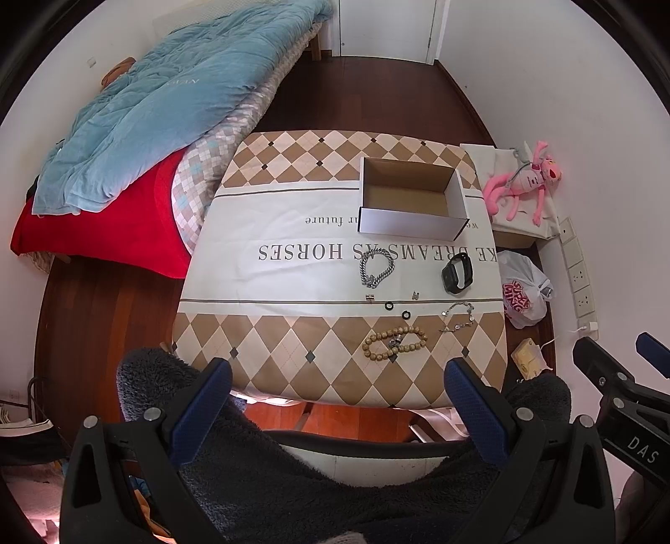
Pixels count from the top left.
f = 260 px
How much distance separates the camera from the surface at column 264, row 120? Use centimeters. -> Roughly 123.8 centimeters from the viewpoint.
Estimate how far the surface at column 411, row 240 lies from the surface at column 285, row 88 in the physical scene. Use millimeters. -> Estimated: 1682 millimeters.
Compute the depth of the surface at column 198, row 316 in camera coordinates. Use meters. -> It's 0.387 meters away.
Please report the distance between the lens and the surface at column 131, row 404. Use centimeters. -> 24.7 centimeters.
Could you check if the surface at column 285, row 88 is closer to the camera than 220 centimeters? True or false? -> True.
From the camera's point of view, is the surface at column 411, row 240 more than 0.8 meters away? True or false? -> False.
